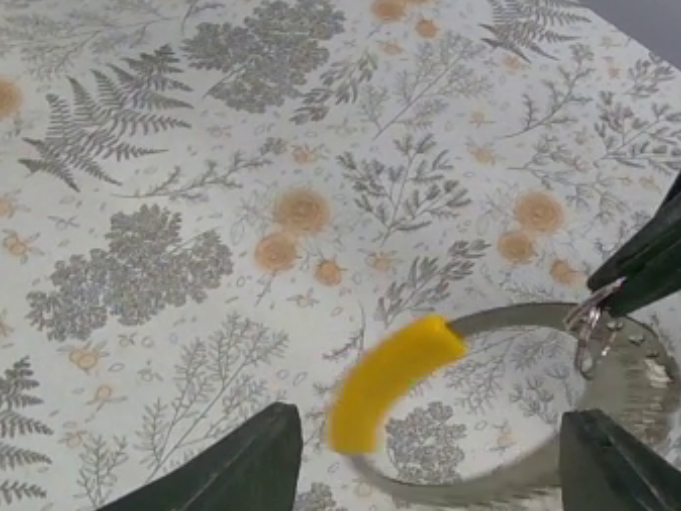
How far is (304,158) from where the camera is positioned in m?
0.610

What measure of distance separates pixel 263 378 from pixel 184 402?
0.163 ft

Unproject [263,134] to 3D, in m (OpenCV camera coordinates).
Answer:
(-0.056, -0.091, 0.619)

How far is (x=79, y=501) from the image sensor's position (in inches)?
17.80

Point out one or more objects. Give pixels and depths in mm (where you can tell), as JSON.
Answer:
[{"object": "yellow key", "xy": [391, 380], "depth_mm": 190}, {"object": "keyring", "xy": [471, 481]}]

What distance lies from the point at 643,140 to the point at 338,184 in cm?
27.3

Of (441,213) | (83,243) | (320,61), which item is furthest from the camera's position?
(320,61)

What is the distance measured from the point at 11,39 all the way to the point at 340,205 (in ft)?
0.937

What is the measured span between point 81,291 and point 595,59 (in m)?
0.483

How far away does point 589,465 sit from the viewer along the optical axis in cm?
11.8

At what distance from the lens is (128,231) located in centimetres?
55.8

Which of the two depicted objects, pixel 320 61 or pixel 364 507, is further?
pixel 320 61

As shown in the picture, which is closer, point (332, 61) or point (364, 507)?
point (364, 507)

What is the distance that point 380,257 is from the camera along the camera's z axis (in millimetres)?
565

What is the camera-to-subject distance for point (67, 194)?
1.873ft

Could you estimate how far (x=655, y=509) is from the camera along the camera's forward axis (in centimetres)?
8.7

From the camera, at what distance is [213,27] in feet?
2.230

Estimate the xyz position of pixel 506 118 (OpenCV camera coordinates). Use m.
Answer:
(0.139, -0.115, 0.657)
